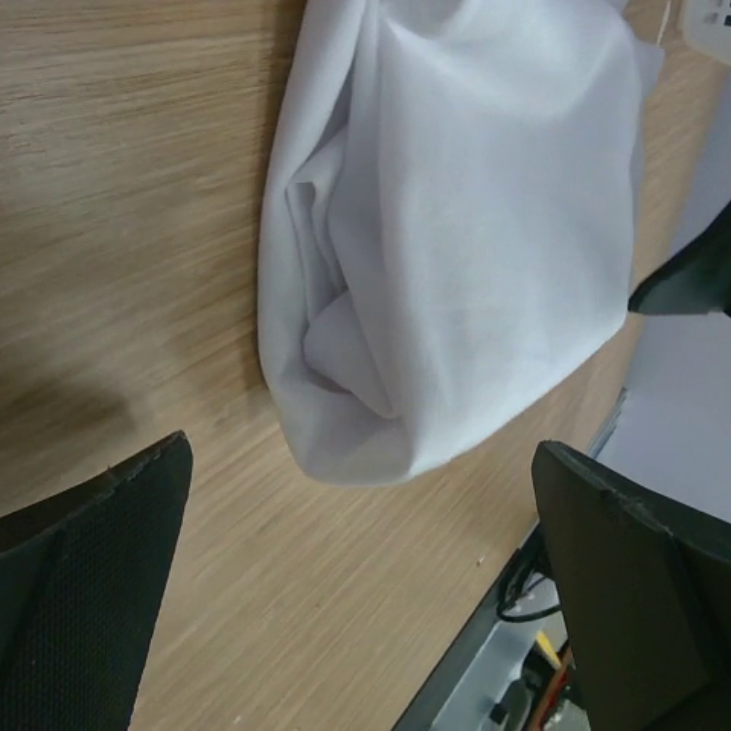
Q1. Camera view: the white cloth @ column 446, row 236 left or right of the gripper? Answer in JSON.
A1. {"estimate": "right"}

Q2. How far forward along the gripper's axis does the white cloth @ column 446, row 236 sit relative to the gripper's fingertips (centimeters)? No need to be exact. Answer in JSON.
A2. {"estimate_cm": 5}

